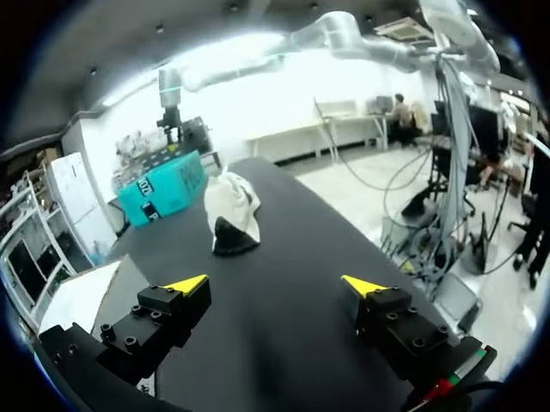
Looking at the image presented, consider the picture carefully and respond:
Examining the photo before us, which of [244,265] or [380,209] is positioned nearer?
[244,265]

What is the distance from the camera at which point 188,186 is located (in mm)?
621

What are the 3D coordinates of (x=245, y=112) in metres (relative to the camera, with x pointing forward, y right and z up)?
(2.843, -0.534, 1.722)

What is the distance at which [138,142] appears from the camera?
249.5cm

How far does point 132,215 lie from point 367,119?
13.478 ft

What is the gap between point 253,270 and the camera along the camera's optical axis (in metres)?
0.268

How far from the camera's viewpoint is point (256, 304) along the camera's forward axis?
0.695 ft

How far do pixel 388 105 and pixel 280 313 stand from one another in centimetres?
490.6

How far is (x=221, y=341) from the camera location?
0.550 feet

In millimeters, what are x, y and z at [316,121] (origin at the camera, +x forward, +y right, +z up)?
(2902, 729, 1586)

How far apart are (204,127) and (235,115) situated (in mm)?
675

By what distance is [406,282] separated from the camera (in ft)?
0.571

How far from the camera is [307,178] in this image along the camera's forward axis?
2700mm

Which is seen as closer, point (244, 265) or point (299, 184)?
point (244, 265)

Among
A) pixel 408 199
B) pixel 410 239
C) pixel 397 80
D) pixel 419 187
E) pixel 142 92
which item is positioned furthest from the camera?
pixel 397 80

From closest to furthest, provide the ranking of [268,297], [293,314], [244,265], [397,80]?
[293,314] < [268,297] < [244,265] < [397,80]

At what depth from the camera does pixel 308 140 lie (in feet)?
11.064

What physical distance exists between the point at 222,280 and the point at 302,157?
3497mm

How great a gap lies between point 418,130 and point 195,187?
4506 millimetres

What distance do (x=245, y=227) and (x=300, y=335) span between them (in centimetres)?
19.7

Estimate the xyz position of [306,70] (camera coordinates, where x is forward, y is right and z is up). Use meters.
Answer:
(2.724, 0.596, 2.716)

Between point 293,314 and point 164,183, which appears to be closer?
point 293,314

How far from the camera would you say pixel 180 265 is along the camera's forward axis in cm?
31.2
